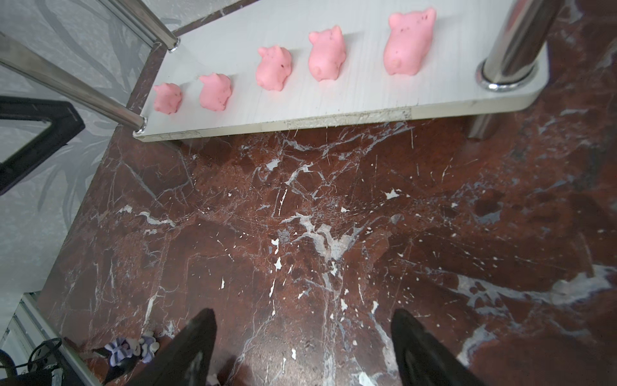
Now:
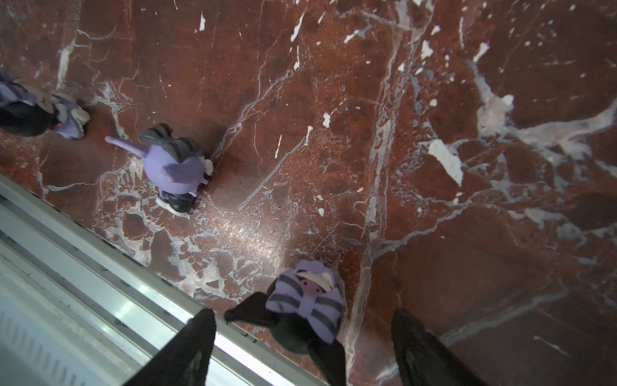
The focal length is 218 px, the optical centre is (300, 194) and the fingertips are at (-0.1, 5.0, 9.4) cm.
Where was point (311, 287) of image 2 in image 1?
out of view
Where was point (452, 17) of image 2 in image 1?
[354, 283]
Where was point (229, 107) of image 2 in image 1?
[237, 341]
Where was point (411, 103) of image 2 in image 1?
[341, 342]
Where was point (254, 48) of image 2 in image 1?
[250, 300]
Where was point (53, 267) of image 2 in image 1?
out of view
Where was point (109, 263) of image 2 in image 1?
out of view
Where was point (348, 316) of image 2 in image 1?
out of view
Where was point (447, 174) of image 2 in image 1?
out of view
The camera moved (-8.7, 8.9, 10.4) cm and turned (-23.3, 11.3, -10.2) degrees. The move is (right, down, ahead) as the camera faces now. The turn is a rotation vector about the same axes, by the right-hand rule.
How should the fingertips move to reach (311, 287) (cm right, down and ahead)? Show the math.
Match in image 1: out of view, so can't triangulate
Estimated depth ≈ 11.5 cm
Right of the camera ≈ 0.6 cm
Down from the camera ≈ 4.6 cm
Offset = (right, down, depth) - fingertips = (0.6, 4.6, 11.5) - (-0.1, 5.0, 9.4) = (0.7, -0.4, 2.1) cm
Between the fingers? no
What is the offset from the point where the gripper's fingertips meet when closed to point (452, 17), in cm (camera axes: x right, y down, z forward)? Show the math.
Match in image 1: (354, 283)
Lens distortion: small, but non-square pixels can throw off triangulation
Estimated depth ≈ 12.5 cm
Right of the camera ≈ 8.8 cm
Down from the camera ≈ -9.5 cm
Offset = (right, down, depth) - fingertips = (8.8, -9.5, 12.5) - (-0.1, 5.0, 9.4) = (8.9, -14.5, 3.1) cm
Between the fingers? no
